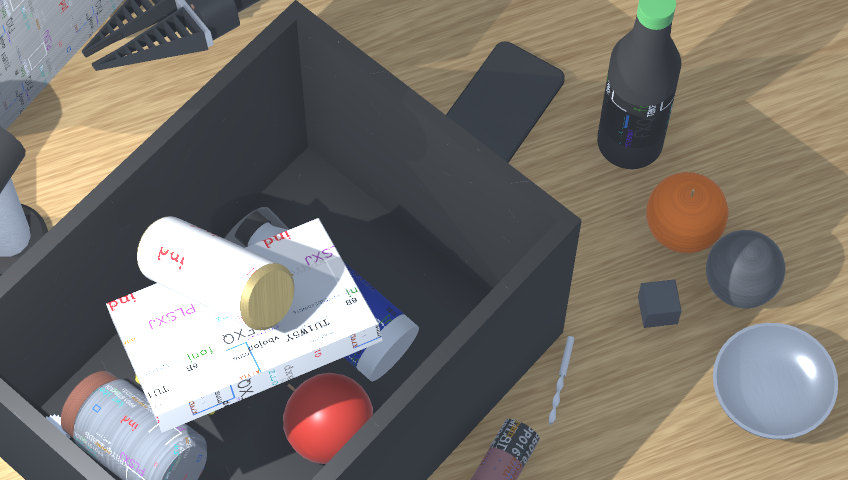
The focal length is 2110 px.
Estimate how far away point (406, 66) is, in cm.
194.0
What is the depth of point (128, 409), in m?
1.69
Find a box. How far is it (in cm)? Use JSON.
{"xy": [234, 356], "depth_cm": 161.4}
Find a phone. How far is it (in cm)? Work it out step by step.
Position in the image: (506, 98)
Opposite edges: (475, 74), (538, 119)
Apparent size = √((538 - 475)² + (119 - 74)²) = 77 px
Actual size ≈ 7.2 cm
Depth = focal length × actual size / apparent size = 2110 × 7.2 / 77 = 197.3 cm
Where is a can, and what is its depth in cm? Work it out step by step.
Position in the image: (216, 273)
Opposite edges: (201, 303), (230, 242)
Apparent size = √((230 - 201)² + (303 - 242)²) = 68 px
Actual size ≈ 5.2 cm
Depth = focal length × actual size / apparent size = 2110 × 5.2 / 68 = 161.4 cm
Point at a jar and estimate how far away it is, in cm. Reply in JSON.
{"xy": [129, 432], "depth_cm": 167.4}
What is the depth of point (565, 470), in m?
1.77
